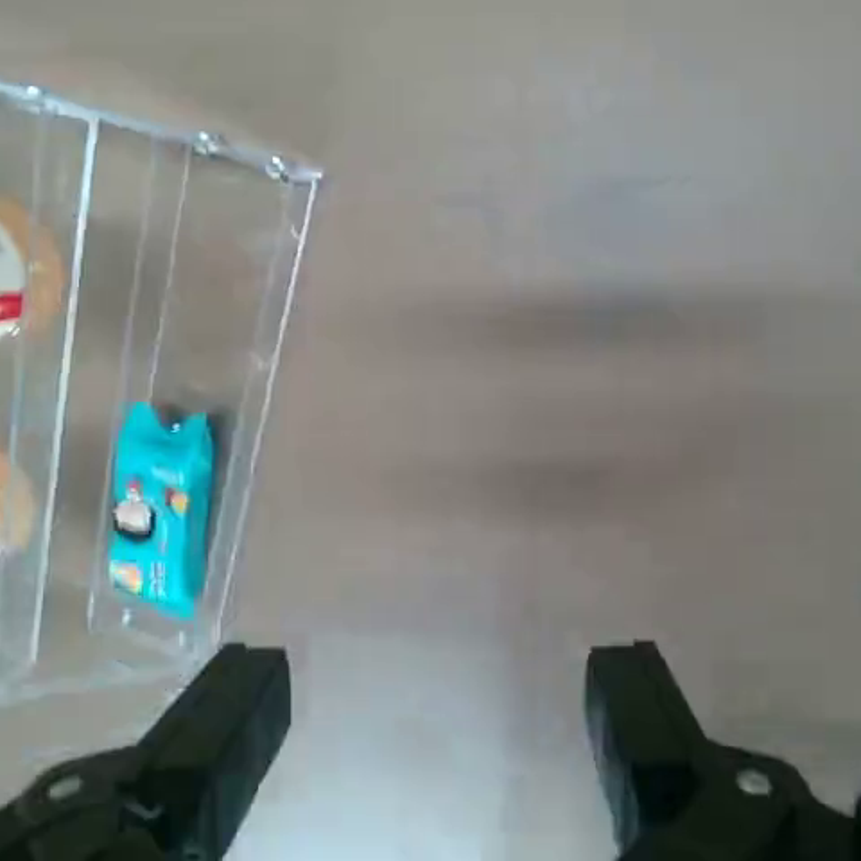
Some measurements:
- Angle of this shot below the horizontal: 69 deg
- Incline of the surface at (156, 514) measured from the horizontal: 4 deg
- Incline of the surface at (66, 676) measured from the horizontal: 0 deg
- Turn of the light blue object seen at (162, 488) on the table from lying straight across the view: 79 deg
